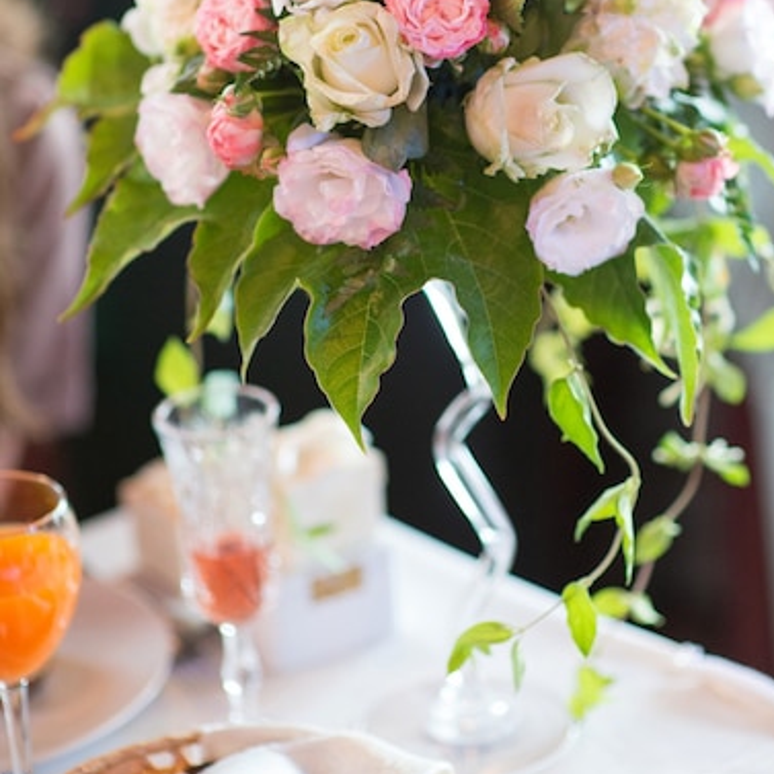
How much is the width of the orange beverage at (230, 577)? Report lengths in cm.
Around 4.2 centimeters.
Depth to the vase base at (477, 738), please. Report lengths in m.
Around 1.489 meters.
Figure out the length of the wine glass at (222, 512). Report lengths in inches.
Around 6.5 inches.
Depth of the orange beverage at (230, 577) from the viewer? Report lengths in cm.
Around 147.8 centimeters.
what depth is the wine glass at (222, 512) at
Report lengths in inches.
Around 58.4 inches.
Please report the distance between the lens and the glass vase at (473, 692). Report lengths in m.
Around 1.505 meters.
